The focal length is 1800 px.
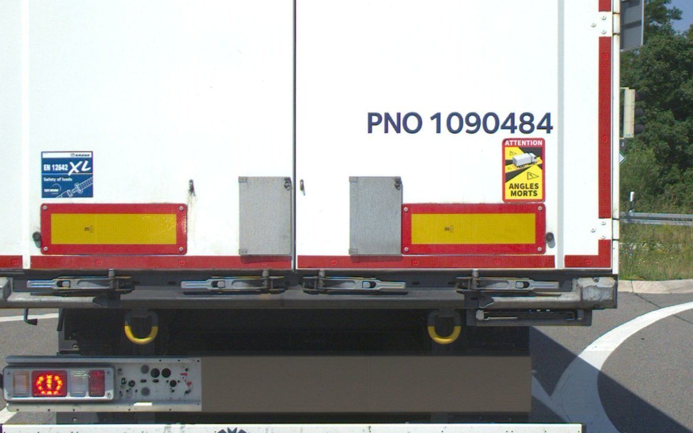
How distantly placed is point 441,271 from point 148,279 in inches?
44.9

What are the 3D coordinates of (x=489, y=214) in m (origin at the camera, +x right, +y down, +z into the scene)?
(0.56, -0.01, 7.06)

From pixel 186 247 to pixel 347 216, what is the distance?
0.77 metres

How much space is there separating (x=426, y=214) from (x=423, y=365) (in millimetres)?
2649

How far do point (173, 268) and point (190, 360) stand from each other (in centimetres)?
260

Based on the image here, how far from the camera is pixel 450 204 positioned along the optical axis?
730cm

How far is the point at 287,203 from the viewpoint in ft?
23.6

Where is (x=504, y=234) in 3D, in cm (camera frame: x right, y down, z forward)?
(61, 7, 696)

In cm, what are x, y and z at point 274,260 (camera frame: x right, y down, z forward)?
(-29, 18, 726)

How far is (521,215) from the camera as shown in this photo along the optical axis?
23.5 ft

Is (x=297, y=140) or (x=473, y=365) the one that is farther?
(x=473, y=365)

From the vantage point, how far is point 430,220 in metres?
7.03

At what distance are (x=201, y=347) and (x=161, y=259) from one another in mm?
2659

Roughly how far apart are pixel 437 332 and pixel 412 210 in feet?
5.63

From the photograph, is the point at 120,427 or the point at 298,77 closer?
the point at 298,77

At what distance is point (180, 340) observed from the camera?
8.74 meters

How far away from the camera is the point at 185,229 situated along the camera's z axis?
22.9 feet

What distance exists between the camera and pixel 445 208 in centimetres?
734

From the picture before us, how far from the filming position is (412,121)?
7.24 metres

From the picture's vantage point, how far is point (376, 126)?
23.1 feet

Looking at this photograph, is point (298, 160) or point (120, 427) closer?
point (298, 160)
